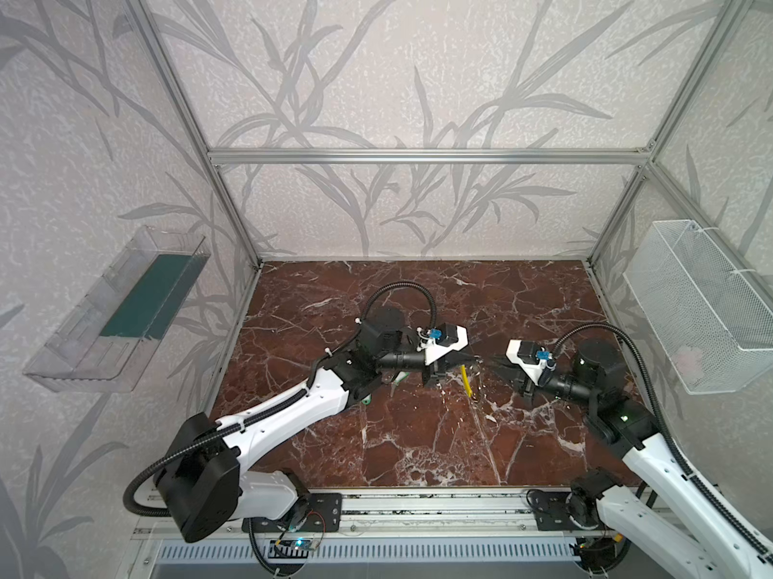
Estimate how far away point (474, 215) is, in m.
1.155
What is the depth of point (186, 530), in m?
0.407
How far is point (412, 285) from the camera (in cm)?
54.3
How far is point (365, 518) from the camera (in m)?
0.754
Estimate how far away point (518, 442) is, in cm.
85.6
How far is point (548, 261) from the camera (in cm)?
124.2
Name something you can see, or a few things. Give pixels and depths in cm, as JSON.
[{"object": "aluminium base rail", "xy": [485, 513], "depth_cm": 76.9}, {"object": "green led circuit board", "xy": [301, 544], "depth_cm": 72.1}, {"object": "slotted grey cable duct", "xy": [165, 553], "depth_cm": 71.2}]
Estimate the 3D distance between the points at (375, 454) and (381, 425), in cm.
6.8
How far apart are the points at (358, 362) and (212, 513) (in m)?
0.272
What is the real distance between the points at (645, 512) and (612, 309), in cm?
71.1
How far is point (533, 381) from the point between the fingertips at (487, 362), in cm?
10.2
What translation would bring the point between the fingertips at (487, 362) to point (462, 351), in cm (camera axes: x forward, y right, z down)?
-10.4, -6.5, -3.9
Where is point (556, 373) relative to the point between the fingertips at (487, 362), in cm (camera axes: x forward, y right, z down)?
-7.6, 10.5, 0.5
